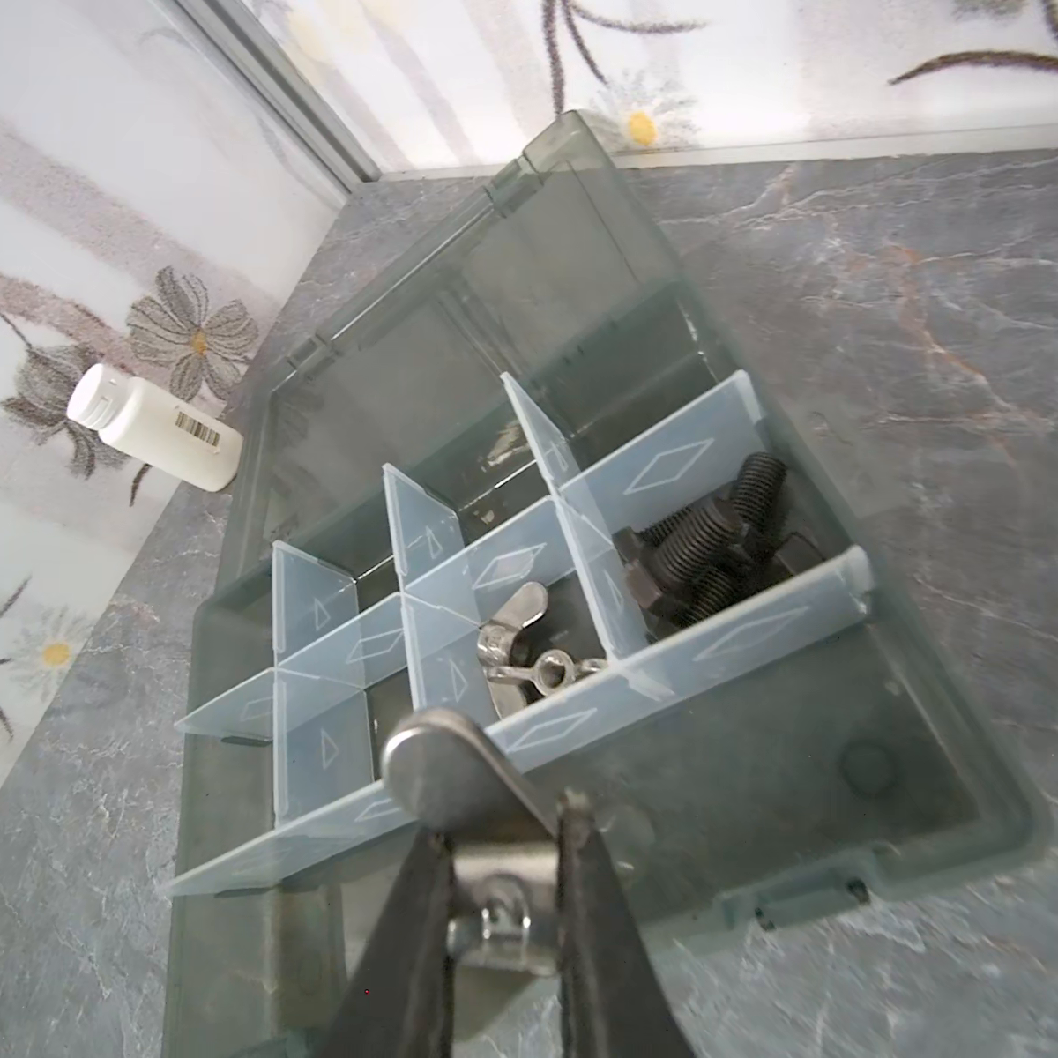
Question: Which half of the frame is the better place to drop a tool that must not touch the white bottle located at (160, 426), left or right?
Answer: right

Question: With two side-by-side cameras at this spot, which would have the smaller pixel offset between views: the silver wing nut located at (442, 770) or the white bottle located at (160, 426)?
Answer: the white bottle

Question: If this shot were displayed mirrored, like a selfie preview, is the silver wing nut located at (442, 770) on the right or left of the white bottle located at (160, 426)?
Answer: left

Question: If the photo were a map with north at the top, would the silver wing nut located at (442, 770) be north of the white bottle located at (160, 426)?
Answer: no

Question: If a banner gradually covered the image from the top down, which of the white bottle located at (160, 426) or the silver wing nut located at (442, 770) would be hidden first?
Answer: the white bottle

Question: Which of the white bottle located at (160, 426) or the silver wing nut located at (442, 770) would a ball rolled straight from the camera at constant speed take longer to hit, if aimed at each in turn?
Answer: the white bottle

